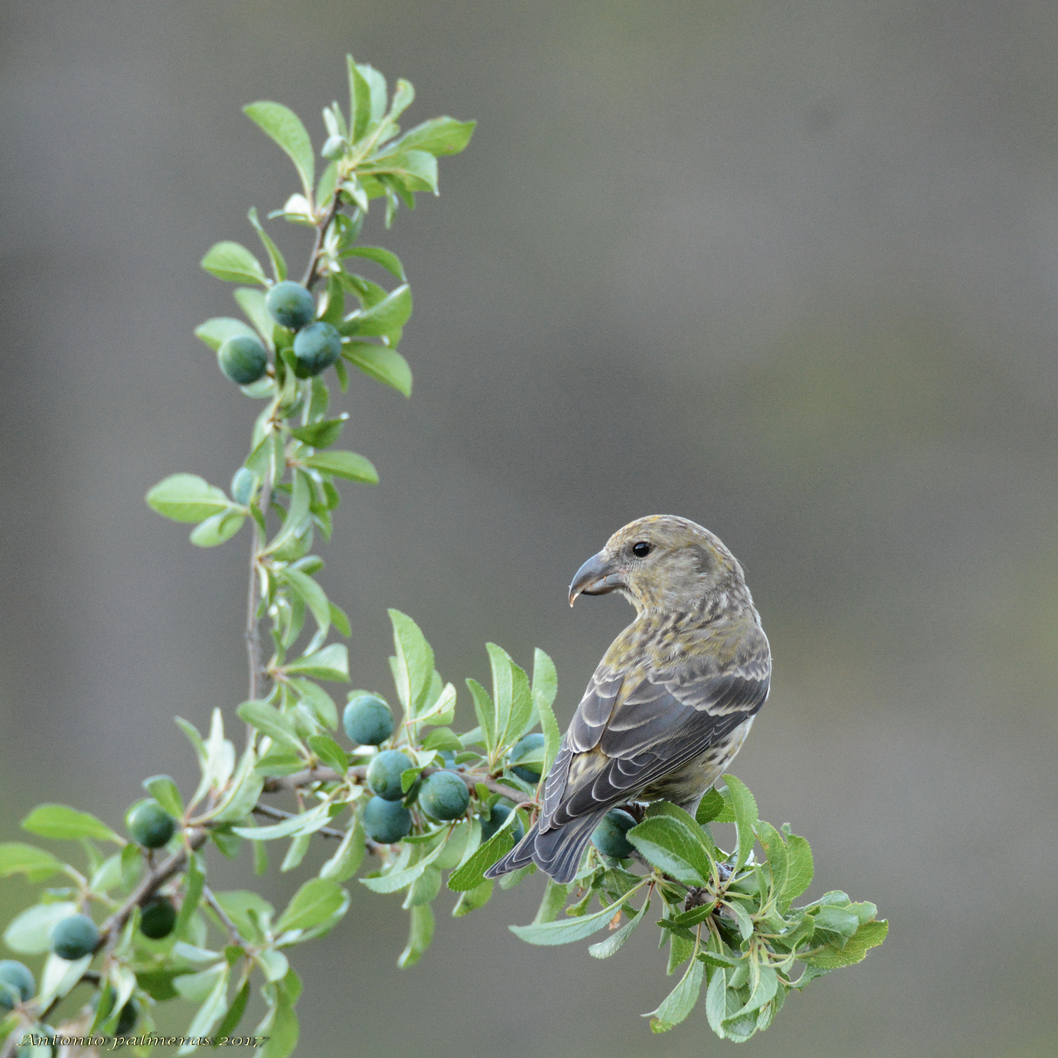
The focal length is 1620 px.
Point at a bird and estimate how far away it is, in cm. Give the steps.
Location: (653, 689)
Edges: (567, 883), (716, 537)
Apparent span = sqrt((716 - 567)^2 + (883 - 537)^2) = 377 px
Actual span ≈ 14.8 cm
Distance from the camera = focal length * actual span / apparent span = 1620 * 14.8 / 377 = 63.6 cm
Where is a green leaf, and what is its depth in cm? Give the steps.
Location: (567, 927)
Edges: (515, 935), (623, 904)
Apparent span = sqrt((623 - 515)^2 + (935 - 904)^2) = 112 px
Actual span ≈ 3.3 cm
Distance from the camera = focal length * actual span / apparent span = 1620 * 3.3 / 112 = 47.7 cm
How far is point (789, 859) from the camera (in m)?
0.470
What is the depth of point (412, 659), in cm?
52.5
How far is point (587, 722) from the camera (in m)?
0.598
